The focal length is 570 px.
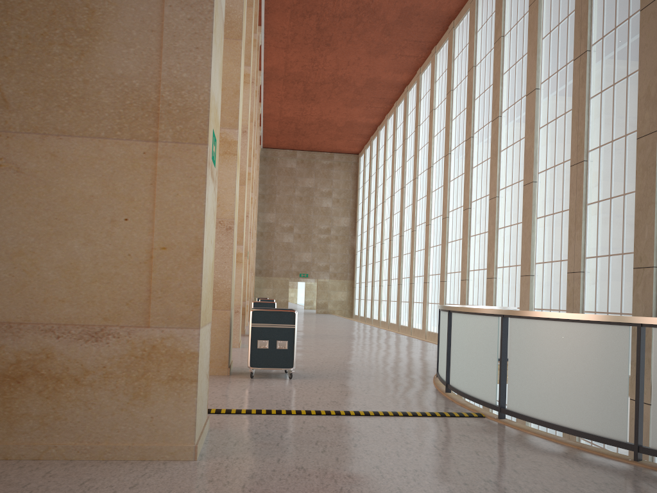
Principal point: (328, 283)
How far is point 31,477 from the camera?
553 cm

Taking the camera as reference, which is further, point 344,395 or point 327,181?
point 327,181

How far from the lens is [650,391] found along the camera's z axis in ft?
47.3

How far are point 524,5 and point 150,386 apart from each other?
22.8 meters

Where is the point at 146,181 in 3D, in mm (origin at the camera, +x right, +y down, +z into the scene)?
(-2026, -1133, 6325)

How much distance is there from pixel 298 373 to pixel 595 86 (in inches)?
507

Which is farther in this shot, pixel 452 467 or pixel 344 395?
pixel 344 395

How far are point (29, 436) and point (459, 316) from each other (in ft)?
24.5

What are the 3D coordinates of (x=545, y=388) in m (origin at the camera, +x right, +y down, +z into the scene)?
(3.11, 1.51, 8.15)

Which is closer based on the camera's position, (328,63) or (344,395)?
(344,395)

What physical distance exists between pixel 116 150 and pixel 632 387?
564 inches

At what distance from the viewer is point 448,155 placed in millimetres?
31227

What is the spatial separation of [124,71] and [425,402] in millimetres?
7300

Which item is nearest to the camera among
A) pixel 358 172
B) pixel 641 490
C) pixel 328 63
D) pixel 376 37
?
pixel 641 490

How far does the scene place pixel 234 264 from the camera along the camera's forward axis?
44.9 ft

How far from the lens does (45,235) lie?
20.3ft

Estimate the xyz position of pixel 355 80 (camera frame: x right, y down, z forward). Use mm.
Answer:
(1900, -14489, 40507)

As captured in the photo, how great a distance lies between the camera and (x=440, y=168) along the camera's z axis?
108 feet

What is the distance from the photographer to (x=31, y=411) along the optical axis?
241 inches

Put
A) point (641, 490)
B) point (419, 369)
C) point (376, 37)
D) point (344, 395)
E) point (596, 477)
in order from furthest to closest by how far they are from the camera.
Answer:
point (376, 37) > point (419, 369) > point (344, 395) > point (596, 477) > point (641, 490)

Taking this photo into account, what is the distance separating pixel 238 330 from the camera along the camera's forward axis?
19.4 m

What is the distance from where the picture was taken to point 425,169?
118ft

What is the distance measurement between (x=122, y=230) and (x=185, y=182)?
87 centimetres
